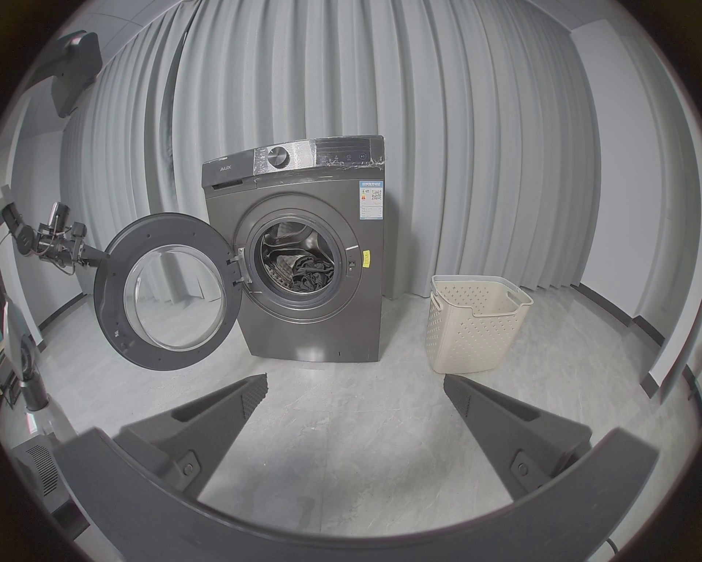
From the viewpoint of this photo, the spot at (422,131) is 87 cm away.
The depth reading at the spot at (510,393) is 55 cm.
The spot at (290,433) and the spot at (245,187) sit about 80 cm from each other.
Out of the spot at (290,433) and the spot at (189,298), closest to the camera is the spot at (290,433).
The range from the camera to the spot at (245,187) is 50 cm.
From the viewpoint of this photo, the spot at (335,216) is 54 cm away.
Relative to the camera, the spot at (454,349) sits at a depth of 63 cm.
